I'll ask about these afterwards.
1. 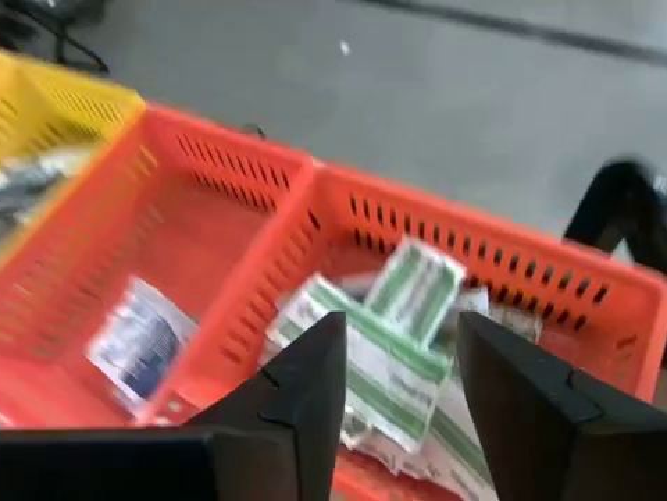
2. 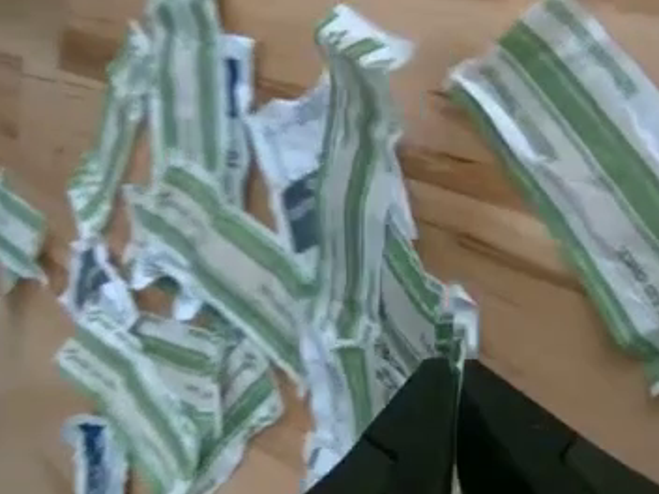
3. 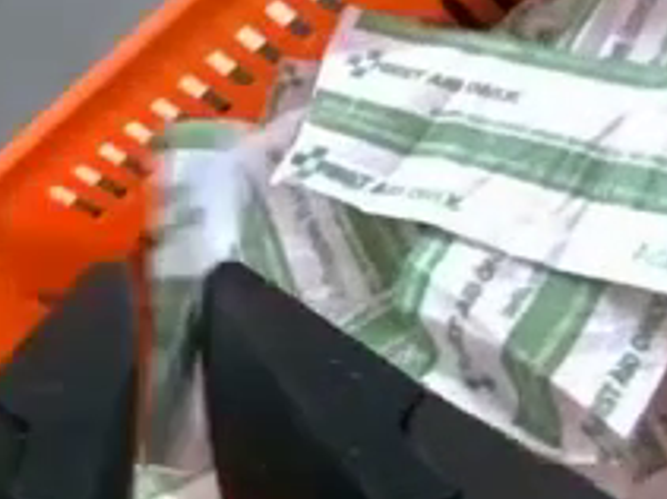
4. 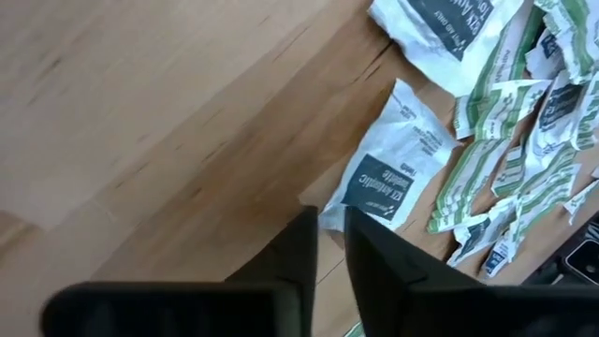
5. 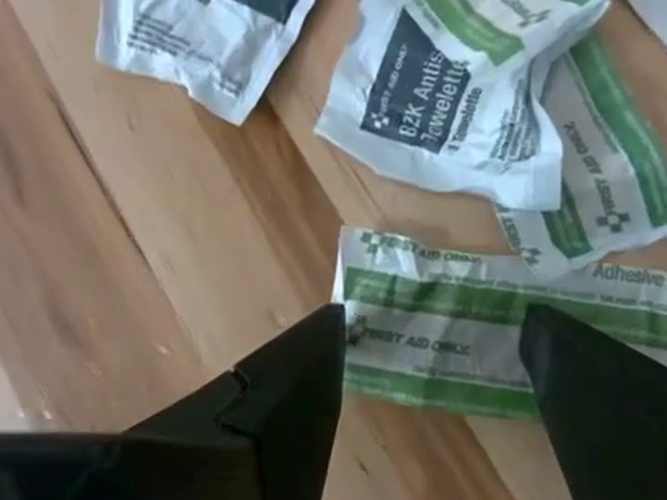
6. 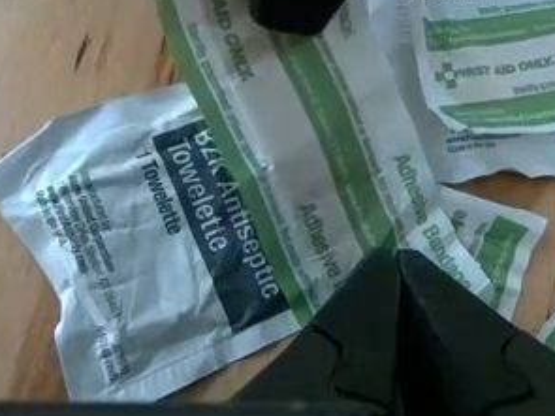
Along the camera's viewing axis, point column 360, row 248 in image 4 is 79 millimeters out.
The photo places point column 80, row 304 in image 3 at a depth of 91 millimeters.
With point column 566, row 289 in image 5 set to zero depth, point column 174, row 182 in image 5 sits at 27 millimeters.
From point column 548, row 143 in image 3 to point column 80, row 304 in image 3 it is 81 millimeters.
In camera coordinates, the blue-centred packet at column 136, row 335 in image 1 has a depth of 226 millimeters.
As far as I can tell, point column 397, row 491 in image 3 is 65 millimeters from the camera.
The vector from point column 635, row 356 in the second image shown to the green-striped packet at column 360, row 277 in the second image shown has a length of 71 millimeters.
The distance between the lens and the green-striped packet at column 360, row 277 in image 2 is 159 millimeters.
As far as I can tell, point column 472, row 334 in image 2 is 139 millimeters from the camera.
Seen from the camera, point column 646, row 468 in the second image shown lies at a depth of 112 millimeters.
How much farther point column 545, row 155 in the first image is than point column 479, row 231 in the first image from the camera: 1082 millimeters.
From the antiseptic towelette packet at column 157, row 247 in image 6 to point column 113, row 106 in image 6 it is 23 millimeters.
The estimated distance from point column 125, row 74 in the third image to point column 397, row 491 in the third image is 128 millimeters.
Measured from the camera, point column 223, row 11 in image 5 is 122 millimeters away.
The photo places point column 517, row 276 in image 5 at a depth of 104 millimeters.
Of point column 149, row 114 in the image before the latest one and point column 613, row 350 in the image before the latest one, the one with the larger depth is point column 149, row 114 in the image before the latest one.
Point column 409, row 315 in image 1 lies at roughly 183 millimeters from the camera.
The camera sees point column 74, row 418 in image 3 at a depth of 70 millimeters.
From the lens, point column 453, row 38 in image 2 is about 145 millimeters away.
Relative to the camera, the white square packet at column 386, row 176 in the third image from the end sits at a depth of 111 millimeters.
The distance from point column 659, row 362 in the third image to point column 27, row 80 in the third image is 1585 millimeters.
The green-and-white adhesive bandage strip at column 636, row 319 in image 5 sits 98 millimeters from the camera.
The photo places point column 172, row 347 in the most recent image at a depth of 85 millimeters.
